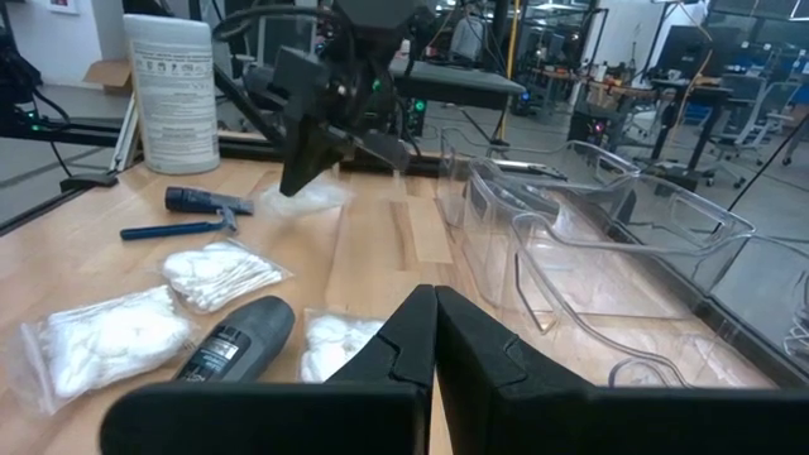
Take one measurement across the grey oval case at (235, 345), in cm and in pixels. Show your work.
True span ≈ 4.3 cm
Endpoints: (215, 328), (265, 371)
Span in the image = √((265 − 215)² + (371 − 328)²) = 66 px
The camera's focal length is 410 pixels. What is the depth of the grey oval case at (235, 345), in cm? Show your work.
Distance = focal length × true span ÷ span in the image = 410 × 4.3 ÷ 66 = 26.7 cm
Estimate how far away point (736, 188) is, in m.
4.28
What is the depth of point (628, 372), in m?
0.34
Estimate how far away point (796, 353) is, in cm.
35.9
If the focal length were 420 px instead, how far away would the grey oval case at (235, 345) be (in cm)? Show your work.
Distance = focal length × true span ÷ span in the image = 420 × 4.3 ÷ 66 = 27.4 cm
